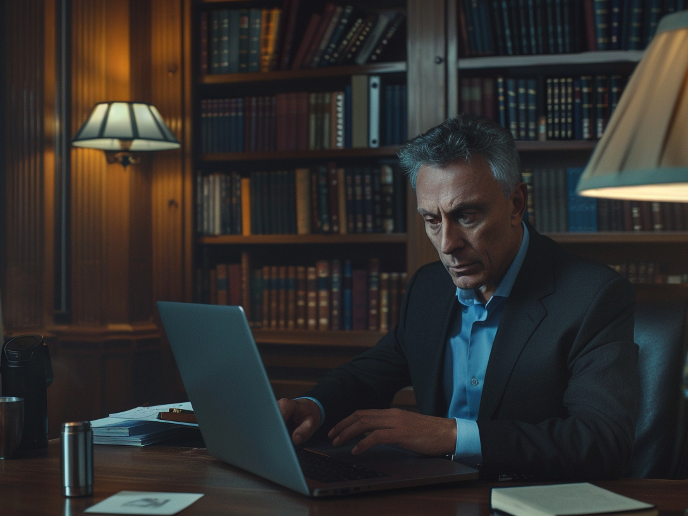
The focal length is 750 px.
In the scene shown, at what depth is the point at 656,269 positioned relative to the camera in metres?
2.65

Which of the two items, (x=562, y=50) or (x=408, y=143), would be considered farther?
(x=562, y=50)

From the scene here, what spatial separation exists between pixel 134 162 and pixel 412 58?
42.9 inches

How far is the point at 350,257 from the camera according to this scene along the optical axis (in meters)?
3.09

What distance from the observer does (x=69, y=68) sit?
2.74 metres

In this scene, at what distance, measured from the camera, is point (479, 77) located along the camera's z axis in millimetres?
2811

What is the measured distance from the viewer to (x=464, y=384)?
1536 mm

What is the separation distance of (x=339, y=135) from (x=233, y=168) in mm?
545

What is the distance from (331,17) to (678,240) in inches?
58.0

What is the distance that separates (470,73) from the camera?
2.80 meters

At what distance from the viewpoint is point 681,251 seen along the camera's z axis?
2774 mm

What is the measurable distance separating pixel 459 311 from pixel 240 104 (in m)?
1.65

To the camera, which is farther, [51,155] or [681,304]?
[51,155]

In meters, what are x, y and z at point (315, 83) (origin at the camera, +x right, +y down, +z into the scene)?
(-0.11, -0.70, 2.99)

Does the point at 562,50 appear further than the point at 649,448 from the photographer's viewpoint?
Yes

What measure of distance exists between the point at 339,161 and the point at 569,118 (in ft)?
2.88

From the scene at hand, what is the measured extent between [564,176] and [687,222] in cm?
44

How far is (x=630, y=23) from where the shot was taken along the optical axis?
257 centimetres

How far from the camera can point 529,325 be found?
137 cm

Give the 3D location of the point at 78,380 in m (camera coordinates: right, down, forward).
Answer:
(-0.97, 0.45, 2.72)

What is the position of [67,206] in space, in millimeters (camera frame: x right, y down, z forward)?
(-1025, -191, 2761)
